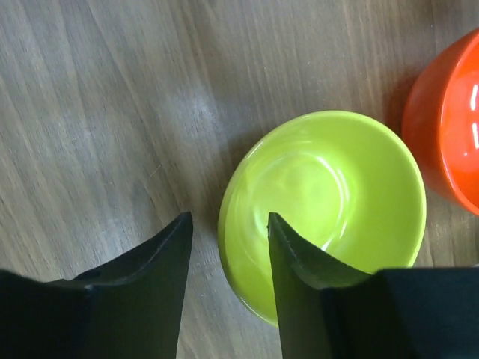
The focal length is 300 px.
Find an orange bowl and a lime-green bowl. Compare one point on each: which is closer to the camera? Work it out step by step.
Orange bowl: pixel (441, 111), depth ≈ 14.2 cm
Lime-green bowl: pixel (338, 175), depth ≈ 18.5 cm
Depths: 14.2 < 18.5
Answer: orange bowl
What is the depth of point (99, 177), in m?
0.163
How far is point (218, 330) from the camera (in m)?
0.194
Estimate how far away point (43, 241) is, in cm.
16.1
